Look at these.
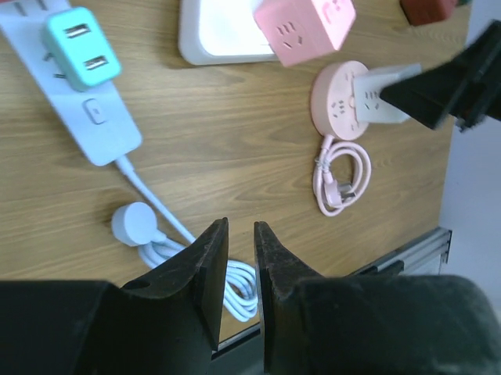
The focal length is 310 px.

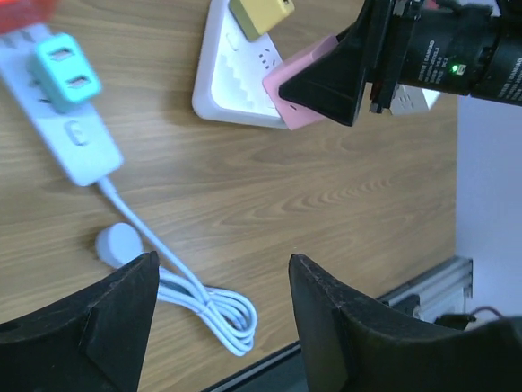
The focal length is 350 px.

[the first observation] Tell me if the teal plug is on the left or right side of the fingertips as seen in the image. Left.
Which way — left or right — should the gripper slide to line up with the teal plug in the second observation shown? Left.
